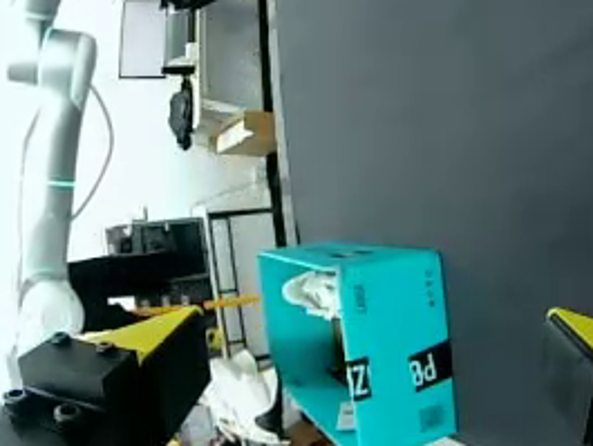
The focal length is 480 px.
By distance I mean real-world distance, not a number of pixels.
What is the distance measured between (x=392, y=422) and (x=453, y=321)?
0.537ft

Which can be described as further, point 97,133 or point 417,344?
point 97,133

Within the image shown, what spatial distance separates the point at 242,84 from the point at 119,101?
3.267 feet

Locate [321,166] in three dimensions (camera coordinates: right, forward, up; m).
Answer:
(0.051, 0.990, 0.117)

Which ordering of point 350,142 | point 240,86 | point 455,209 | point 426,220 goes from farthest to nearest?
point 240,86, point 350,142, point 426,220, point 455,209

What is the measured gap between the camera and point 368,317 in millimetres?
588

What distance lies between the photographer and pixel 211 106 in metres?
2.867

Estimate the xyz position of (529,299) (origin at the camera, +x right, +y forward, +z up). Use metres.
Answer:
(0.252, 0.476, -0.093)

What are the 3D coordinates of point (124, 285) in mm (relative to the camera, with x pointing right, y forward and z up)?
(-882, 2301, -341)

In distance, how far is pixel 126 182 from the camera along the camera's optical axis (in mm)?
3282

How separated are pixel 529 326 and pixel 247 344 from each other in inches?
129.79

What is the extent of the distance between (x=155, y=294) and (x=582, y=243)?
2369 mm

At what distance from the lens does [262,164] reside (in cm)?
359.7

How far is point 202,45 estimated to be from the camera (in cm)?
273.4

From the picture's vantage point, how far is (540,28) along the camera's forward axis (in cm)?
40.2

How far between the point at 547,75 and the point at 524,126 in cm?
6.3

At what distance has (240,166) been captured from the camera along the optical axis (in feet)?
11.647

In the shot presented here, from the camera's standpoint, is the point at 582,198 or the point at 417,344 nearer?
the point at 582,198

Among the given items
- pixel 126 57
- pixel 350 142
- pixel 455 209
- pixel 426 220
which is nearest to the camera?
pixel 455 209

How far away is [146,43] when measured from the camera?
315.1 cm

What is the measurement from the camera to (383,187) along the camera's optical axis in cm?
75.3

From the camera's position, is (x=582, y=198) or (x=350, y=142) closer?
(x=582, y=198)

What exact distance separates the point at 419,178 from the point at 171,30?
2.955m
